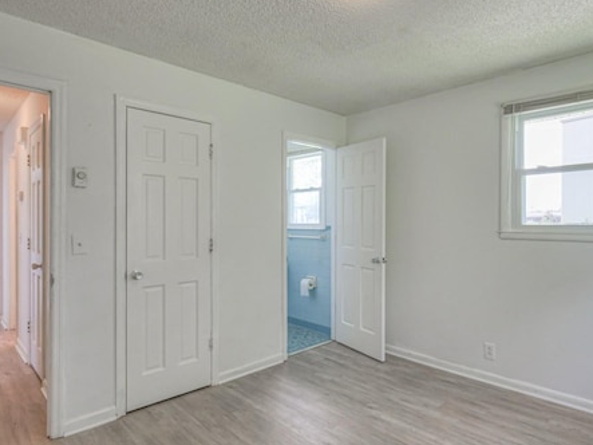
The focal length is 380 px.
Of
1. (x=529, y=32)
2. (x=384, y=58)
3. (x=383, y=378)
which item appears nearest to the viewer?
(x=529, y=32)

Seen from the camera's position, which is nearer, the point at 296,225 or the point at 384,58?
the point at 384,58

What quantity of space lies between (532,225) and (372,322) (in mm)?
1662

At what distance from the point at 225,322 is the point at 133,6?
230cm

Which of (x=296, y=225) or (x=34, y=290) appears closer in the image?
(x=34, y=290)

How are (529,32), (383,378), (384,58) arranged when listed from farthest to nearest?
(383,378)
(384,58)
(529,32)

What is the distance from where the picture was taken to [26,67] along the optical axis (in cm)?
235

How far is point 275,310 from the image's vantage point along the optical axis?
3.56 meters

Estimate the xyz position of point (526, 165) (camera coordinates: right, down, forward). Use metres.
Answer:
(1.81, -0.45, 2.81)

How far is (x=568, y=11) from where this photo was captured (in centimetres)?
196

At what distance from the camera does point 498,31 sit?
2209 millimetres

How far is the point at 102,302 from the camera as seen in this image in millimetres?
2599

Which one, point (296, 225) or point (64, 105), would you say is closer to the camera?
point (64, 105)

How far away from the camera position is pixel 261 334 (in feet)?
11.4

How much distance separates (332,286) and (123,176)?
240 centimetres

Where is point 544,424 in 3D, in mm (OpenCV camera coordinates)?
(1628, 1321, 2329)

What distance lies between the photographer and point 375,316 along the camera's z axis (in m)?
3.58

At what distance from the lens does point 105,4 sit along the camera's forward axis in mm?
2125

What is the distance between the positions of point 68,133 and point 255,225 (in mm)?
1511

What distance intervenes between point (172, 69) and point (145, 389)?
2.34m

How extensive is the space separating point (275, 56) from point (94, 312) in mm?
2105

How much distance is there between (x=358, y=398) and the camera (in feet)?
9.20

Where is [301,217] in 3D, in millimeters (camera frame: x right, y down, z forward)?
(90, -60, 4880)
